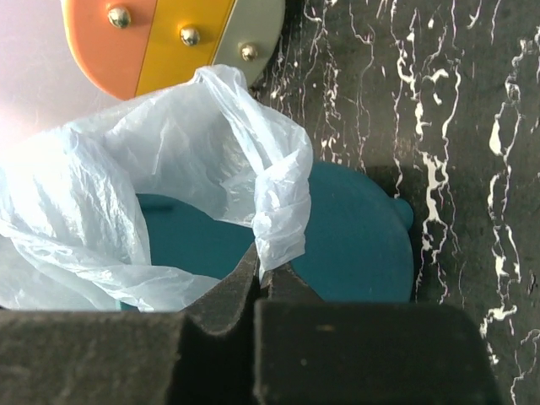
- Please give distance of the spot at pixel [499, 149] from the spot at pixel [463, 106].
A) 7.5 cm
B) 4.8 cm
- B)
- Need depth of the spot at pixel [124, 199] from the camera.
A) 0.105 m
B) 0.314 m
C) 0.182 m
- C)
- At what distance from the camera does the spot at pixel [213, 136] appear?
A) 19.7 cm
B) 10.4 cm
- A)
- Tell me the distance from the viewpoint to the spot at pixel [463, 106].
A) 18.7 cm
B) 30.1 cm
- B)
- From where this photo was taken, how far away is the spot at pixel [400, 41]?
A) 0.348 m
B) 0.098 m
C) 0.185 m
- A)
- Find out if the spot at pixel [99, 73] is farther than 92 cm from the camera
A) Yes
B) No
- B)
